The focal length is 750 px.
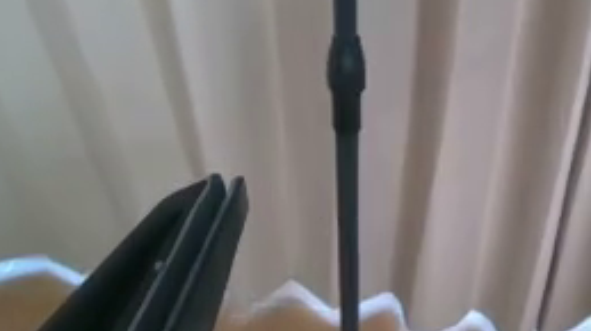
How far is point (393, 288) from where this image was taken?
4.693 ft

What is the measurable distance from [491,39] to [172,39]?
46.3cm

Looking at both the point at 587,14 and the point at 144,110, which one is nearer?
the point at 587,14

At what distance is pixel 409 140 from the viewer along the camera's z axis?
1198 mm

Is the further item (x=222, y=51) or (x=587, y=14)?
(x=222, y=51)

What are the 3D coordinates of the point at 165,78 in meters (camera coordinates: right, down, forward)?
(-0.188, -0.131, 1.228)

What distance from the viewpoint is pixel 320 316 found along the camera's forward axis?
59.51 inches

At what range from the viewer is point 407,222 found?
130.1 cm

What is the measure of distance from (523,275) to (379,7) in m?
0.54

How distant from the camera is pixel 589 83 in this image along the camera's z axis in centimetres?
102.0

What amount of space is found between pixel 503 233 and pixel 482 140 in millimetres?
212

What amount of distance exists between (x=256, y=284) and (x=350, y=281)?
666 mm

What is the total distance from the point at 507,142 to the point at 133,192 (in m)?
0.67

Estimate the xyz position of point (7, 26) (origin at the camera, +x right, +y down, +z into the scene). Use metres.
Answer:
(-0.411, -0.203, 1.248)

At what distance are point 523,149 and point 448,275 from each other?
300 millimetres

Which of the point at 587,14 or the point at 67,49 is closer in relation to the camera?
the point at 587,14

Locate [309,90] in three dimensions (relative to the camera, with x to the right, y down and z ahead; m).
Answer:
(0.026, -0.115, 1.180)

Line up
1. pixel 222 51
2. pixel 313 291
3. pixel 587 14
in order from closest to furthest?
pixel 587 14, pixel 222 51, pixel 313 291

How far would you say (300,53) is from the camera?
114.8 centimetres

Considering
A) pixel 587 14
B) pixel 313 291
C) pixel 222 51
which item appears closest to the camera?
pixel 587 14

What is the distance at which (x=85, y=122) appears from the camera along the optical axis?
133.8 centimetres

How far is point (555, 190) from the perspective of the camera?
1.14 m

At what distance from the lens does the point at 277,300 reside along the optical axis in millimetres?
1527
